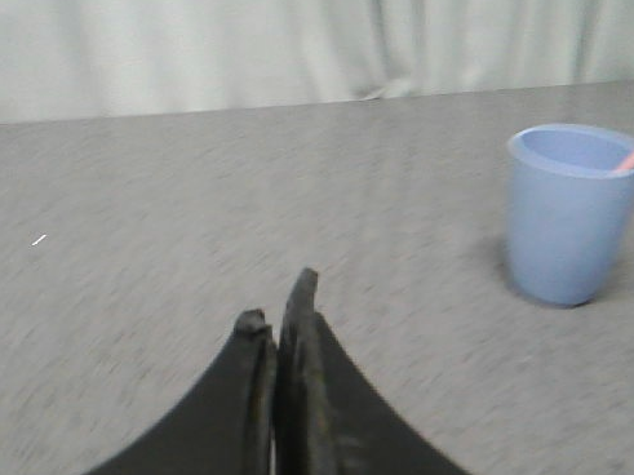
The distance between the lens and the cup at (572, 212) is 38 cm.
The spot at (143, 213) sits 53 cm from the camera.
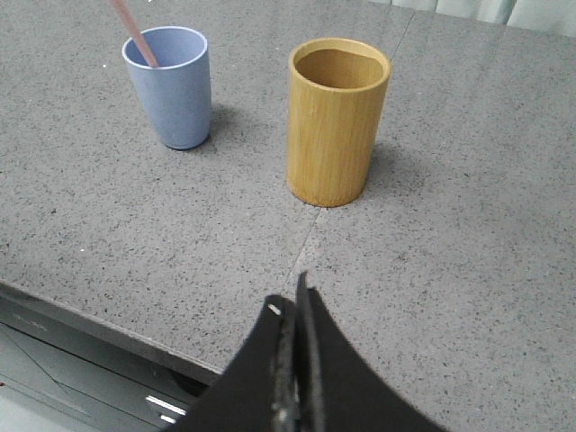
The distance between the lens and the cup at (171, 85) is 41 cm.
The spot at (448, 60) sits 61 cm from the camera.
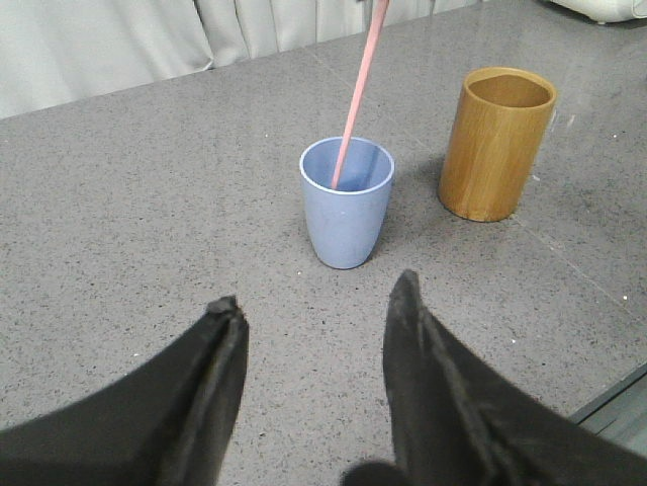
The distance between the lens and the spot at (147, 94) is 70 cm.
The chopstick at (359, 91) sits 35 cm from the camera.
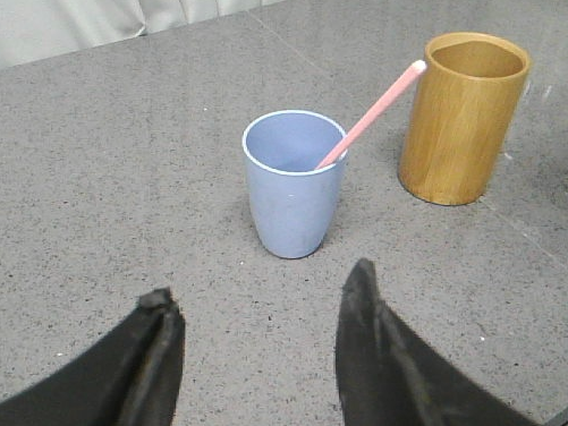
The distance between the lens and the desk at (77, 182) is 53 cm.
The pink chopstick at (371, 112) sits 34 cm from the camera.
